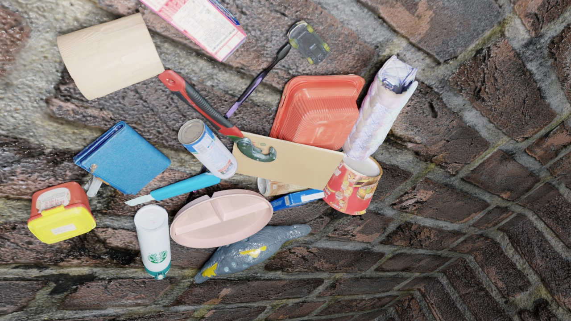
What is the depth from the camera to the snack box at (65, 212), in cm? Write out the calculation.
Edges: (27, 223), (88, 202)
Actual span parallel to the image plane: about 11.1 cm
Apparent span = sqrt((88 - 27)^2 + (223 - 202)^2) = 65 px
Focal length: about 410 px
Distance = focal length * actual span / apparent span = 410 * 11.1 / 65 = 70.0 cm
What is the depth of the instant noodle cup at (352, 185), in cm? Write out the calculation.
Edges: (371, 157), (345, 214)
Actual span parallel to the image plane: about 15.0 cm
Apparent span = sqrt((371 - 345)^2 + (214 - 157)^2) = 63 px
Distance = focal length * actual span / apparent span = 410 * 15.0 / 63 = 97.6 cm
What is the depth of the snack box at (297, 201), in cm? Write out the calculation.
Edges: (271, 204), (324, 193)
Actual span parallel to the image plane: about 13.0 cm
Apparent span = sqrt((324 - 271)^2 + (204 - 193)^2) = 54 px
Distance = focal length * actual span / apparent span = 410 * 13.0 / 54 = 98.7 cm
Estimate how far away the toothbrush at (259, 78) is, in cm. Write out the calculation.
Edges: (290, 43), (223, 116)
Actual span parallel to the image plane: about 17.0 cm
Apparent span = sqrt((290 - 223)^2 + (116 - 43)^2) = 99 px
Distance = focal length * actual span / apparent span = 410 * 17.0 / 99 = 70.4 cm
